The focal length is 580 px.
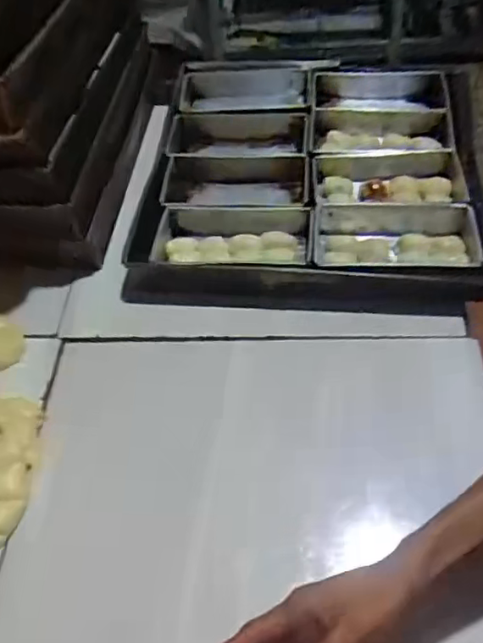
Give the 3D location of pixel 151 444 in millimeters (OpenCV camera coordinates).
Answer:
(-125, 171, 809)

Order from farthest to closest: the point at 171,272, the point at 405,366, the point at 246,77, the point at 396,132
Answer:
the point at 246,77
the point at 396,132
the point at 405,366
the point at 171,272

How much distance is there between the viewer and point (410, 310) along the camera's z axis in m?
0.70

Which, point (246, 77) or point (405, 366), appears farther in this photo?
point (246, 77)

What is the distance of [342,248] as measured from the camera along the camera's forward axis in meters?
0.76

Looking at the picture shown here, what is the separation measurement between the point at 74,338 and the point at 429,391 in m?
0.48

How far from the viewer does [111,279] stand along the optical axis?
77.0 centimetres

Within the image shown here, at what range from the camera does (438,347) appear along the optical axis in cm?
76.7

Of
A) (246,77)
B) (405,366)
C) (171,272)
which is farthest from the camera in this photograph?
(246,77)

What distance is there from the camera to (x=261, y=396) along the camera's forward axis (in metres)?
0.80

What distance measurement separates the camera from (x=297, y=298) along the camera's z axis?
718 millimetres

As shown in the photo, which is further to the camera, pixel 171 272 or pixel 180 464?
pixel 180 464

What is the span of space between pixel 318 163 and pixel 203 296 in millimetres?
268

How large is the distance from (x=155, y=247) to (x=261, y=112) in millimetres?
302

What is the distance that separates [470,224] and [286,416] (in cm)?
35.3

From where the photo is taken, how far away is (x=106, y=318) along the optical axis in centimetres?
73.2

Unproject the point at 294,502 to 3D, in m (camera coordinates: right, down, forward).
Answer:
(0.077, 0.264, 0.841)

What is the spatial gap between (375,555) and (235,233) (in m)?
0.51

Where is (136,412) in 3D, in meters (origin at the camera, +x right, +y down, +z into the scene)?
(-0.141, 0.123, 0.789)

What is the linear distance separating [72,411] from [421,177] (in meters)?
0.58

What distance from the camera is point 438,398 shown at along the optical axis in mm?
798

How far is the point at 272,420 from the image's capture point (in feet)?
2.67
